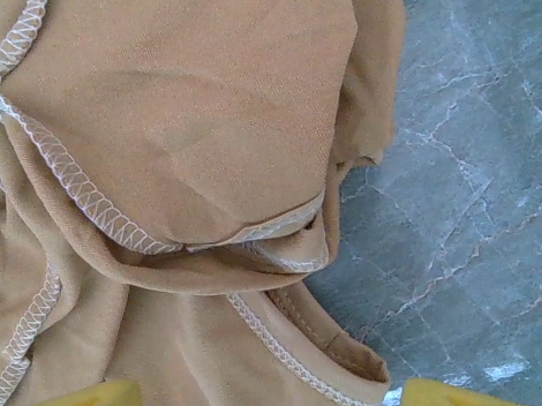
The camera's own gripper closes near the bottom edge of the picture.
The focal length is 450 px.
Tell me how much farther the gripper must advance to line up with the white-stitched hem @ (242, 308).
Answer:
roughly 5.7 cm
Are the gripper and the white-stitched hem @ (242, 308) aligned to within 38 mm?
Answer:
yes
